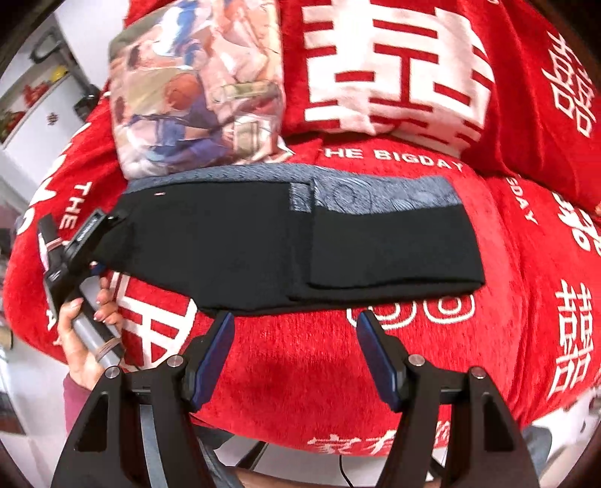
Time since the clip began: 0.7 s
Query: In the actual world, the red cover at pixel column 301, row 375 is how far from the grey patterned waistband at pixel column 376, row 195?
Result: approx. 0.219 m
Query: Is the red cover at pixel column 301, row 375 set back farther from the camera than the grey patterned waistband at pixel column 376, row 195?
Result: no
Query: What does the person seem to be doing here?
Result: Someone seems to be folding a dark garment using hand-held grippers.
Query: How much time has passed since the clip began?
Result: 0.7 s have passed since the clip began.
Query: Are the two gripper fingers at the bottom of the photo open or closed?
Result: Open, spread apart
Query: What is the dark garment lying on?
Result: Red fabric with white lettering
